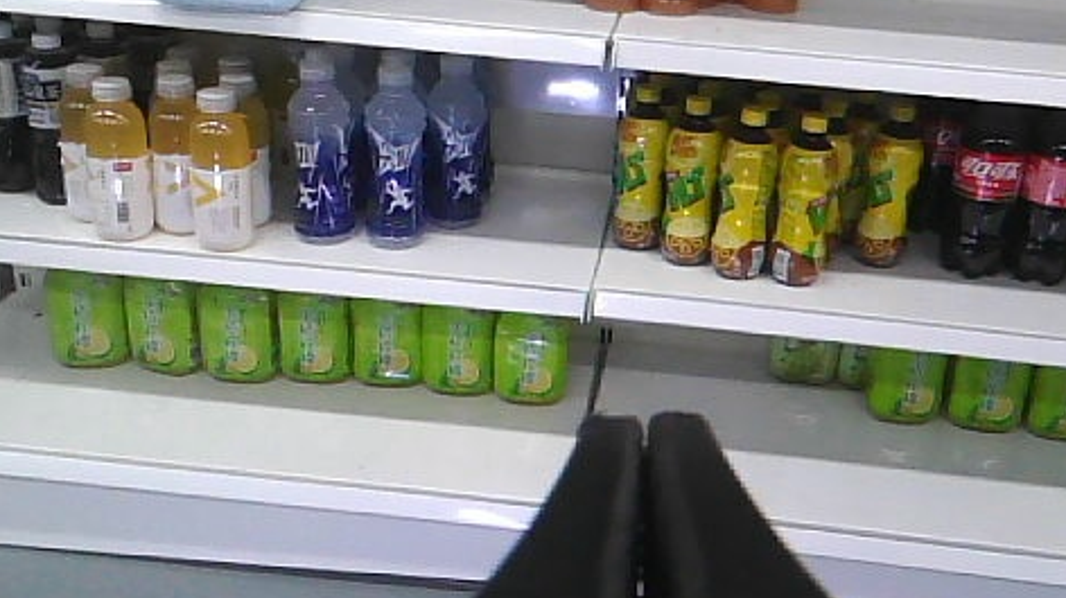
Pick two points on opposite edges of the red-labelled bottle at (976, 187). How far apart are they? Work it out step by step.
True span: about 7.0 cm
Opposite edges: (954, 182), (1014, 196)
Span in pixels = sqrt((1014 - 954)^2 + (196 - 182)^2) = 62 px
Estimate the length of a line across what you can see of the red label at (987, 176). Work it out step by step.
True span: about 7.5 cm
Opposite edges: (954, 171), (1018, 181)
Span in pixels = sqrt((1018 - 954)^2 + (181 - 171)^2) = 65 px
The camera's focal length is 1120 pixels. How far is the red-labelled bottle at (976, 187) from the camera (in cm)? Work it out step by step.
Depth = focal length * true span / span in pixels = 1120 * 7.0 / 62 = 126.5 cm
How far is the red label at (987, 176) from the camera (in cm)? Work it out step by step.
Depth = focal length * true span / span in pixels = 1120 * 7.5 / 65 = 129.2 cm
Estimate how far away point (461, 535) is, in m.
1.361
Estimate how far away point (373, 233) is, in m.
1.341
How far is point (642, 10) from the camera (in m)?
1.275
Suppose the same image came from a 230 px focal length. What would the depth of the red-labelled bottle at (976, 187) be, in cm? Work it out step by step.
Depth = focal length * true span / span in pixels = 230 * 7.0 / 62 = 26.0 cm
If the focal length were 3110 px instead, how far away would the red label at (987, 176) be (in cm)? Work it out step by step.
Depth = focal length * true span / span in pixels = 3110 * 7.5 / 65 = 358.8 cm
